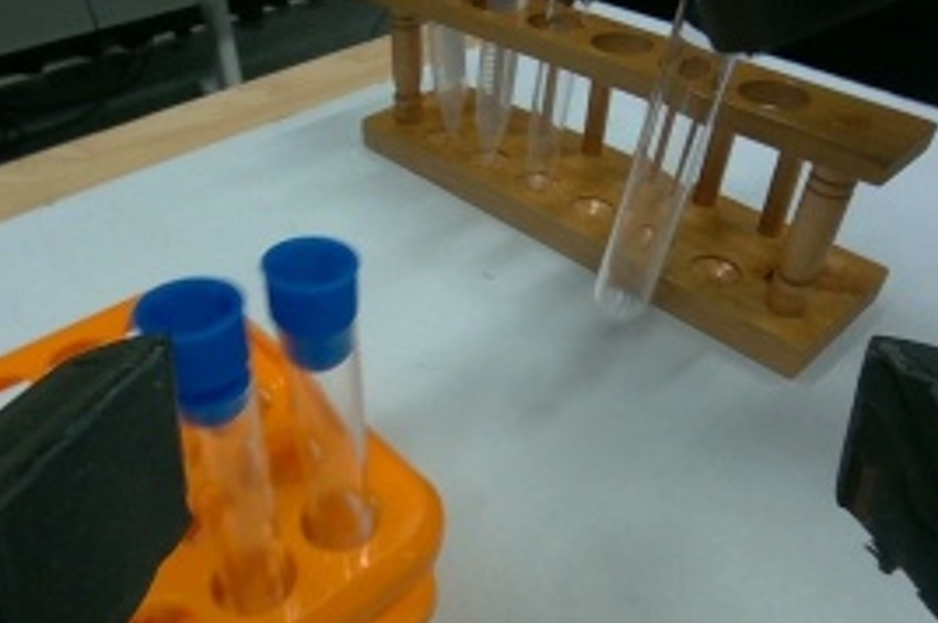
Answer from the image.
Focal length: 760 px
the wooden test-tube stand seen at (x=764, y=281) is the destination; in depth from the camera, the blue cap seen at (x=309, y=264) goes farther
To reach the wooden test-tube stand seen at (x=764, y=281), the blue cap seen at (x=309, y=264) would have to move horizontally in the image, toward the right.
